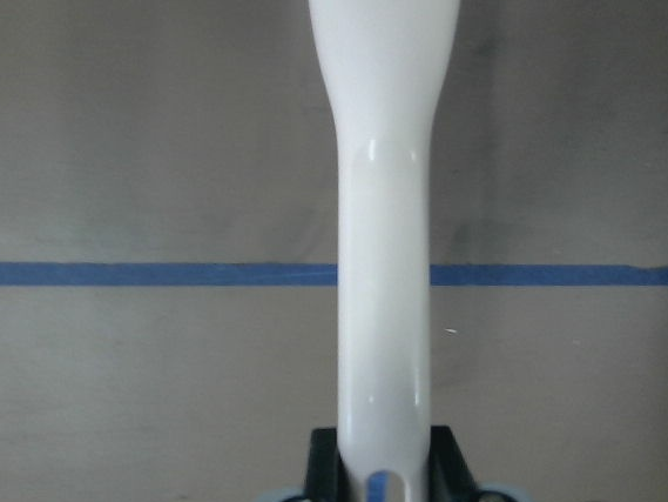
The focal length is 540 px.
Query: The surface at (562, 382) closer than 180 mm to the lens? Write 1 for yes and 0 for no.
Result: 0
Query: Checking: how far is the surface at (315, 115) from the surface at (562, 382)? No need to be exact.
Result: Just about 174 mm.
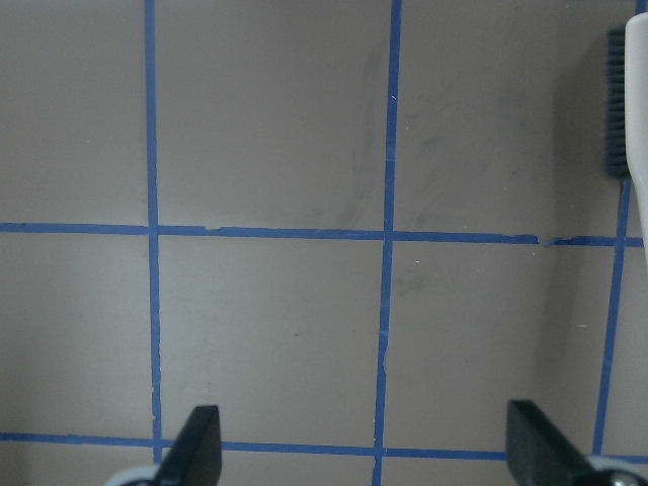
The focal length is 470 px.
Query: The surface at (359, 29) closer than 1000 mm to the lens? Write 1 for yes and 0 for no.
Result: 1
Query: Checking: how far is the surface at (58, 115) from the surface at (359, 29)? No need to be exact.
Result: Just about 317 mm.
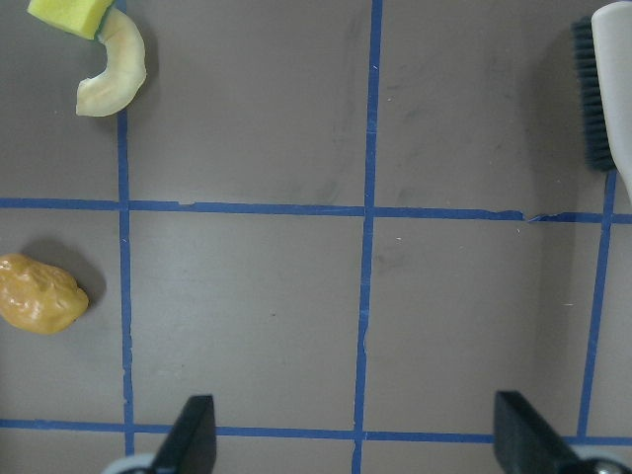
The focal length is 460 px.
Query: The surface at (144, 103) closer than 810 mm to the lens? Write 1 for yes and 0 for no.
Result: 1
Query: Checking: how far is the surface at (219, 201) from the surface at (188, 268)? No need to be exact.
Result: Just about 76 mm.
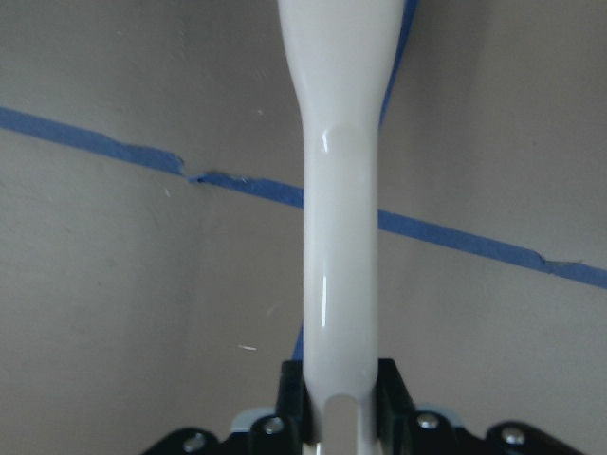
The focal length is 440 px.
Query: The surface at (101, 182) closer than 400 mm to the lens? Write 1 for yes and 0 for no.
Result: 1
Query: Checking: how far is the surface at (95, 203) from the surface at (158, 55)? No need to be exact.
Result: Just about 79 mm.
